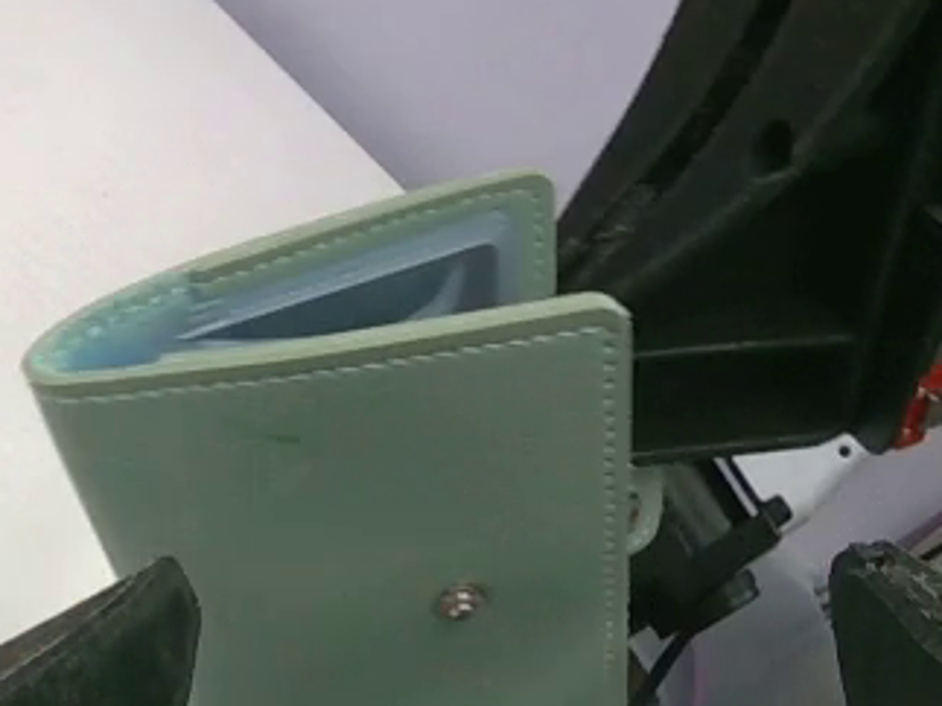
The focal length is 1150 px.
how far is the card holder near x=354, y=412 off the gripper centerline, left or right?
20 mm to the left
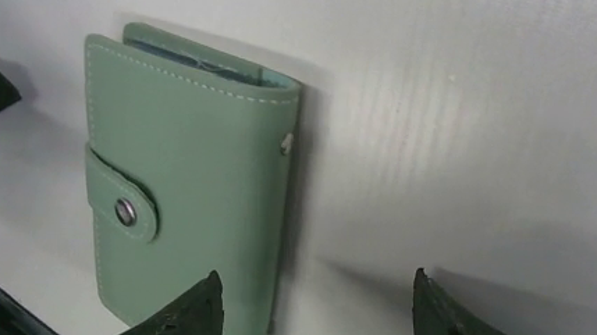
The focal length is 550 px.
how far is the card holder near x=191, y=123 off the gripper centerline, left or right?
35 mm to the left
